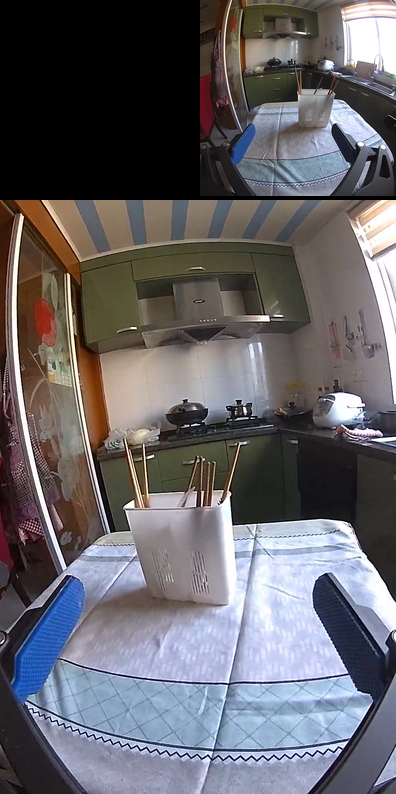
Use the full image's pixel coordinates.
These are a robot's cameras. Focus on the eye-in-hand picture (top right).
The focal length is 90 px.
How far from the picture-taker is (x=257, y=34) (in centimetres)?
148.3

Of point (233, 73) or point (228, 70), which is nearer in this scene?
point (228, 70)

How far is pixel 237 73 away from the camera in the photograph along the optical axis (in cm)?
115.7

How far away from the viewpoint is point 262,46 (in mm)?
1886

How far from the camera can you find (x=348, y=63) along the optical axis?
1.570 m

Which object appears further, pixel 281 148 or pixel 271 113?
pixel 271 113

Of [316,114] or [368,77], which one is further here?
[368,77]

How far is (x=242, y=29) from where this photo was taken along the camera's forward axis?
124.6 centimetres

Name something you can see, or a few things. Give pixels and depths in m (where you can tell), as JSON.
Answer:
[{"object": "sink", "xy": [380, 87]}, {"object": "white spoon", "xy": [318, 91], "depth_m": 0.392}, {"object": "tablecloth", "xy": [293, 145], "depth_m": 0.311}, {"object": "white caddy", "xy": [315, 108], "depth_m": 0.360}]

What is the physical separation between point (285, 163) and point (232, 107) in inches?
33.30

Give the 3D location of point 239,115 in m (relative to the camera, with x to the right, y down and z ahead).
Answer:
(-0.749, 0.230, 1.001)

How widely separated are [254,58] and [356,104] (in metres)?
2.229

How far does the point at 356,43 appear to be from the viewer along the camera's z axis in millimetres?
1287

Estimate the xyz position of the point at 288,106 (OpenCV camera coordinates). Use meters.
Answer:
(-0.063, 0.053, 0.583)

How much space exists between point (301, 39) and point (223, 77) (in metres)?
2.236

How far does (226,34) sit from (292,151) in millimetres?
1180

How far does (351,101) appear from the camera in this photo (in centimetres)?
100.9

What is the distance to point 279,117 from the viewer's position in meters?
0.472
